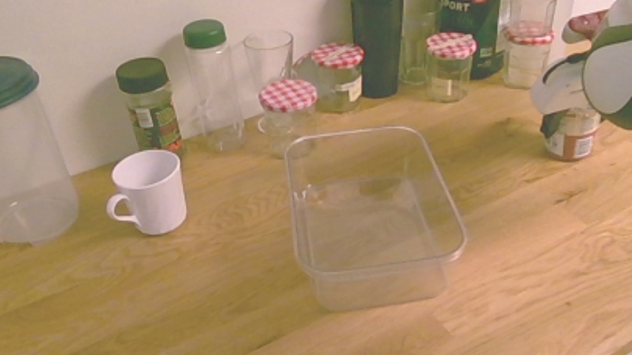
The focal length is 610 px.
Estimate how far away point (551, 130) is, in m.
0.837
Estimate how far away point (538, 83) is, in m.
0.746
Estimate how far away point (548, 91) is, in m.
0.732
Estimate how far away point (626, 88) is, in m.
0.550
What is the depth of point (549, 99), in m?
0.734
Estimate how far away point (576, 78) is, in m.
0.707
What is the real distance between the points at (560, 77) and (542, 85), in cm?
3.2
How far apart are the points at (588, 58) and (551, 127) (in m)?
0.250
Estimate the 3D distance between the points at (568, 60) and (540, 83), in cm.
5.4
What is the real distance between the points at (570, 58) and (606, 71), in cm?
13.7
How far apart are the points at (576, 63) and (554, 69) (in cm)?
2.5
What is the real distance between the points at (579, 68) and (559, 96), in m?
0.040
